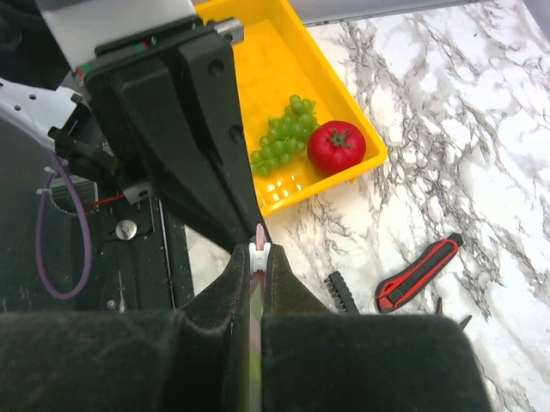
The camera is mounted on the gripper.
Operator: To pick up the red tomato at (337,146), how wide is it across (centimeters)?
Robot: I'd estimate 7.8 centimeters.
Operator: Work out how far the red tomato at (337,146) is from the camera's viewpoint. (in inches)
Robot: Its depth is about 17.9 inches.
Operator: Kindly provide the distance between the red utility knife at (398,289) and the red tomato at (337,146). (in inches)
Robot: Straight line: 8.1 inches.
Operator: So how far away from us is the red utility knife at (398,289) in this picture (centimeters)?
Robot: 44.1 centimeters, roughly.
